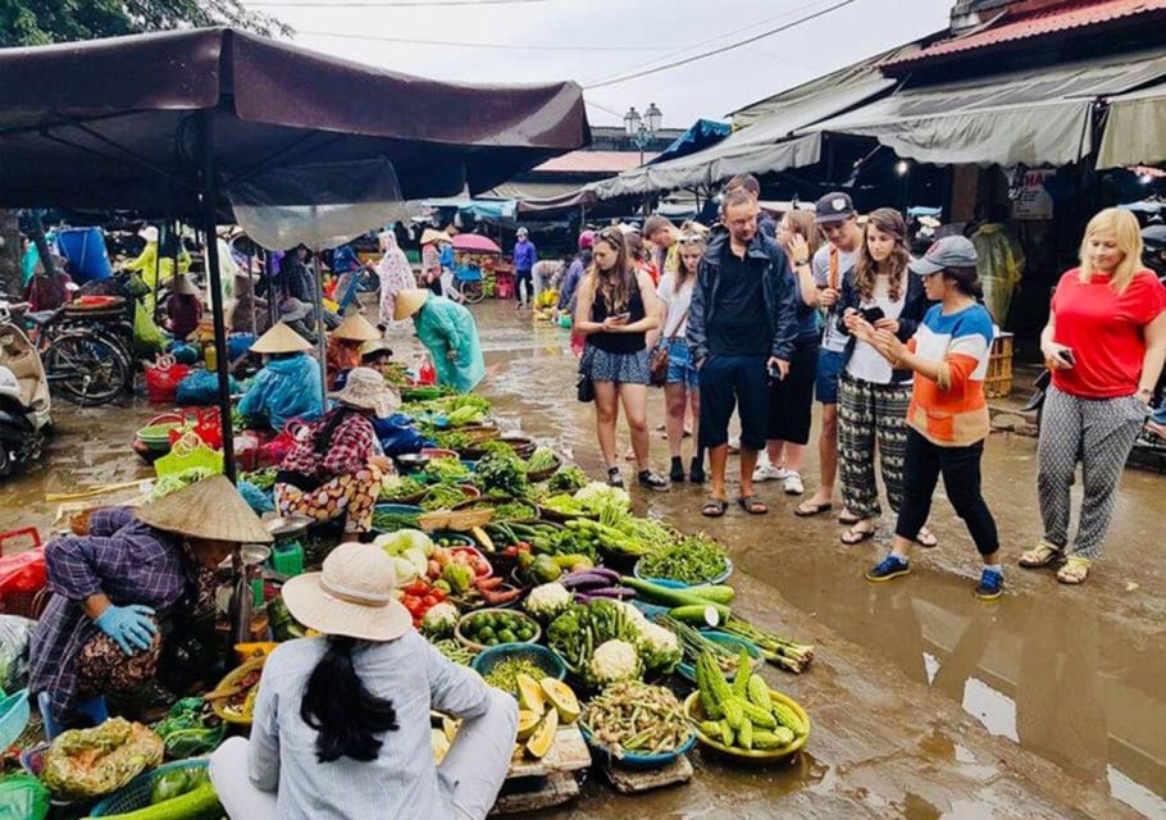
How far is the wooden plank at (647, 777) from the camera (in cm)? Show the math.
Endpoints: (606, 780), (693, 771)
Real size ≈ 32.0 cm
Size in pixels = √((693 - 606)² + (780 - 771)²) = 87 px
Focal length ≈ 850 px
Depth = focal length · real size / size in pixels = 850 · 32.0 / 87 = 312.6 cm
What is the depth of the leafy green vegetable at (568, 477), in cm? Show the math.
Endpoints: (548, 481), (588, 481)
Real size ≈ 28.8 cm
Size in pixels = 588 - 548 = 40 px
Depth = focal length · real size / size in pixels = 850 · 28.8 / 40 = 612.0 cm
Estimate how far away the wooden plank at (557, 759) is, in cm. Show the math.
Endpoints: (508, 770), (591, 760)
Real size ≈ 29.3 cm
Size in pixels = √((591 - 508)² + (770 - 760)²) = 84 px
Depth = focal length · real size / size in pixels = 850 · 29.3 / 84 = 296.5 cm
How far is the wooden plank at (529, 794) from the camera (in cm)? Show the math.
Endpoints: (493, 805), (580, 793)
Real size ≈ 30.9 cm
Size in pixels = √((580 - 493)² + (805 - 793)²) = 88 px
Depth = focal length · real size / size in pixels = 850 · 30.9 / 88 = 298.5 cm
